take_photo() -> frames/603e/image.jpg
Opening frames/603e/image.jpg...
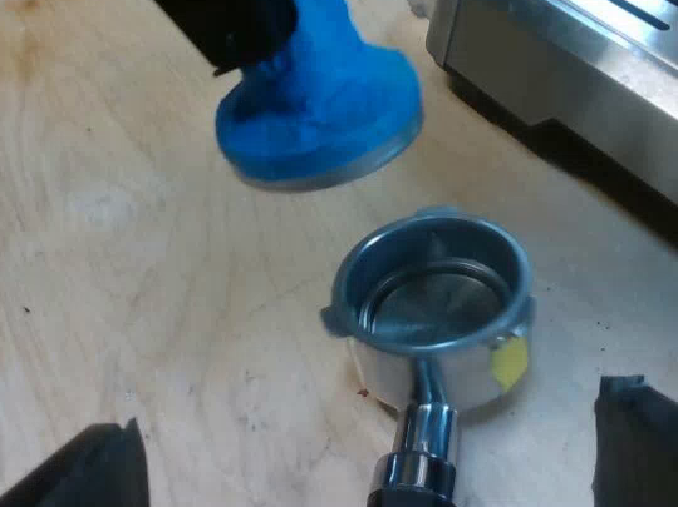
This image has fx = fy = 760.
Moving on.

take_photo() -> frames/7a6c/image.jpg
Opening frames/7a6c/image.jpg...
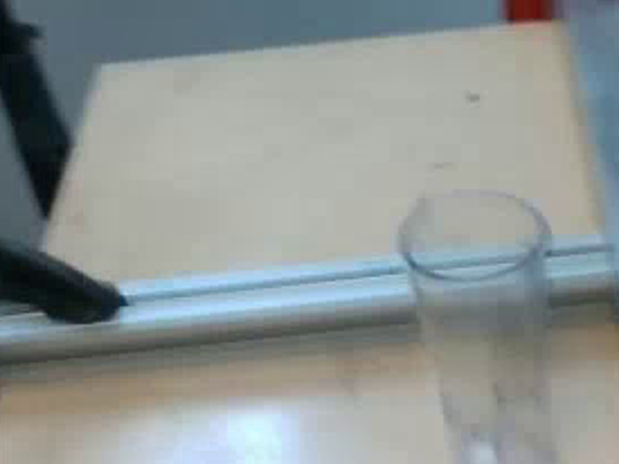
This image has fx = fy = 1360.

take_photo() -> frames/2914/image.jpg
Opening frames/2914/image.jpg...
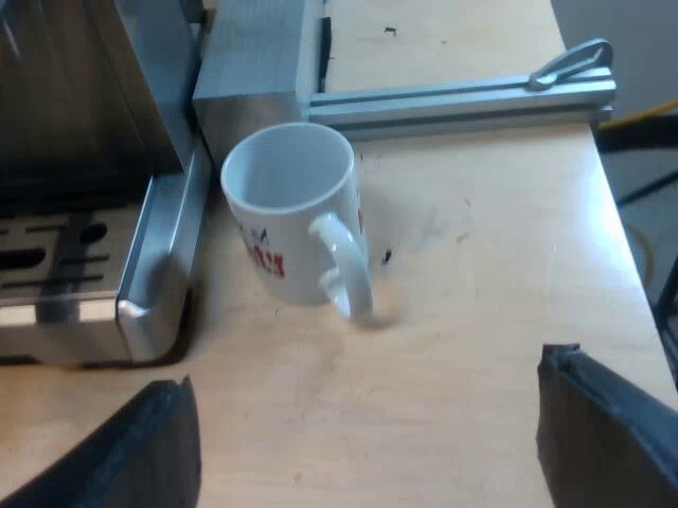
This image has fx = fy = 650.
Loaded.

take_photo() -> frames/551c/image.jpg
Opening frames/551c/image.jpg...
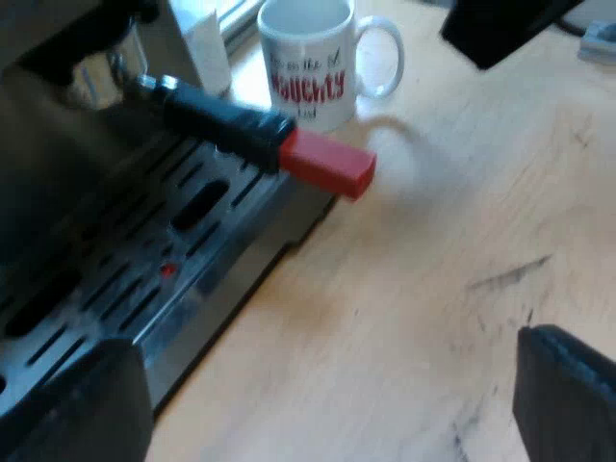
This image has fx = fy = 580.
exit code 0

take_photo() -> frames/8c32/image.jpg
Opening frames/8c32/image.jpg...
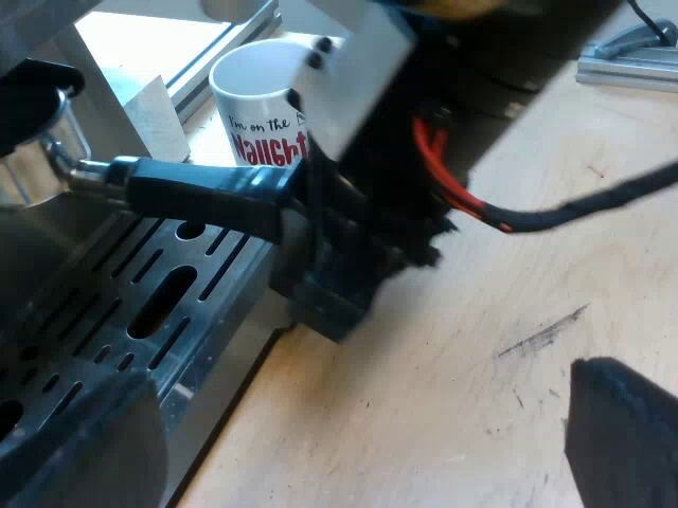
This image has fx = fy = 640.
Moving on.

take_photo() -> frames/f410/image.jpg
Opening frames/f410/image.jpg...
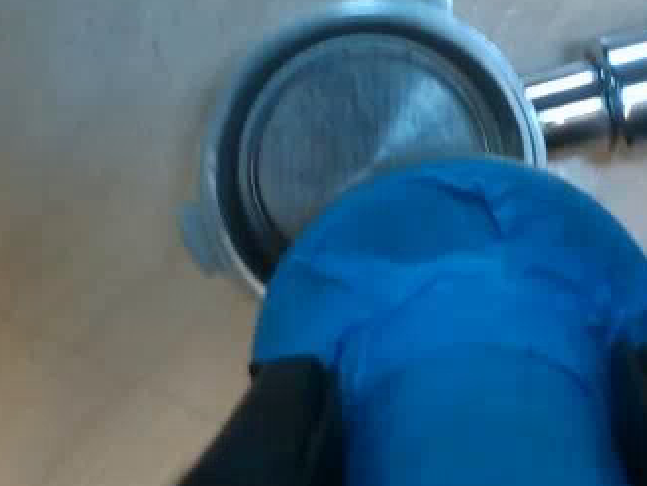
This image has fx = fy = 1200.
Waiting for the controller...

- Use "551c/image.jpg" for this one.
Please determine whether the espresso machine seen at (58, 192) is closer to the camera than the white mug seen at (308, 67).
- Yes
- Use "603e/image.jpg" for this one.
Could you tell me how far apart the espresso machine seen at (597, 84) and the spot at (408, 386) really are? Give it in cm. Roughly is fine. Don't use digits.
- Thirteen centimetres
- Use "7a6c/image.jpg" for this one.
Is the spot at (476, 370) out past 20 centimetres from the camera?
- Yes
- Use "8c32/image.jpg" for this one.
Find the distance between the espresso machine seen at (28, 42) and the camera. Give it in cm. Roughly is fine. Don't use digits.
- Twenty-three centimetres
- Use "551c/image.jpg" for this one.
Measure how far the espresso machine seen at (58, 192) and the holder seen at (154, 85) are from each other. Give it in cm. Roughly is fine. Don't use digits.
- Thirteen centimetres
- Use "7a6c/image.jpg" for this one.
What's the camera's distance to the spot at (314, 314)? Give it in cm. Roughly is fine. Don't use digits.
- Sixty centimetres
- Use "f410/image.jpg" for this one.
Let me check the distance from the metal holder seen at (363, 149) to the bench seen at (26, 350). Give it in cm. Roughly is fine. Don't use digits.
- Eight centimetres
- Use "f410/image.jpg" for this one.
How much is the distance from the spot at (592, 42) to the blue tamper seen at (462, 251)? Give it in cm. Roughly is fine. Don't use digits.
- Thirteen centimetres
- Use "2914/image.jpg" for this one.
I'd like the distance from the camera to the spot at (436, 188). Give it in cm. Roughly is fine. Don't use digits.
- Fifty centimetres
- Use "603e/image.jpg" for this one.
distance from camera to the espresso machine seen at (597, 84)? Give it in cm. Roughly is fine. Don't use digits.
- Twenty-seven centimetres
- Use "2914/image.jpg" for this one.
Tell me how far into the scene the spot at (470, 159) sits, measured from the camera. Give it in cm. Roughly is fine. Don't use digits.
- Fifty-one centimetres
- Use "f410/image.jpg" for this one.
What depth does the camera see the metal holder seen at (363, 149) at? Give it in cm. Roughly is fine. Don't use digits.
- Twenty-two centimetres
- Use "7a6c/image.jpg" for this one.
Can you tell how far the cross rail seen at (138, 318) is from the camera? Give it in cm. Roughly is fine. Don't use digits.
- Sixty-one centimetres
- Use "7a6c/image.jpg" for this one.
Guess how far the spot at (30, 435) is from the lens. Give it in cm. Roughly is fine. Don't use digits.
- Sixty-one centimetres
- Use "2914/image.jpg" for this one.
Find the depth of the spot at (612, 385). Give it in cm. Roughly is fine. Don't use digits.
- Nine centimetres
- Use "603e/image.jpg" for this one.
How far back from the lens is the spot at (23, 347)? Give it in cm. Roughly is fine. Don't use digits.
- Twenty-eight centimetres
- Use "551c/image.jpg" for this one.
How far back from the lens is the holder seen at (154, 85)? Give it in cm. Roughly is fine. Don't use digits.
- Thirty-two centimetres
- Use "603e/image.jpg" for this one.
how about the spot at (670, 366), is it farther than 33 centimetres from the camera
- No
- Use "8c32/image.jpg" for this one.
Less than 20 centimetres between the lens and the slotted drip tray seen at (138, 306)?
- No
